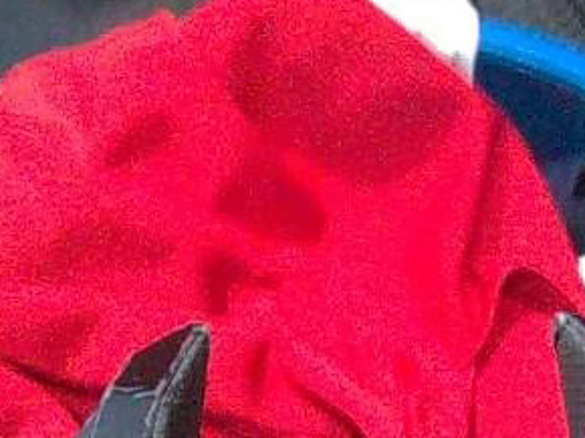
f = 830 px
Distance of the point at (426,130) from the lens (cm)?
~28.5 cm

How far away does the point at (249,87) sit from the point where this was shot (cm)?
~28.8 cm

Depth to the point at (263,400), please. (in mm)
~239 mm

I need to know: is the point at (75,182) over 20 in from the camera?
no

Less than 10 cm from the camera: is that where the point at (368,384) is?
no

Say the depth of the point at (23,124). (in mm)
~268 mm

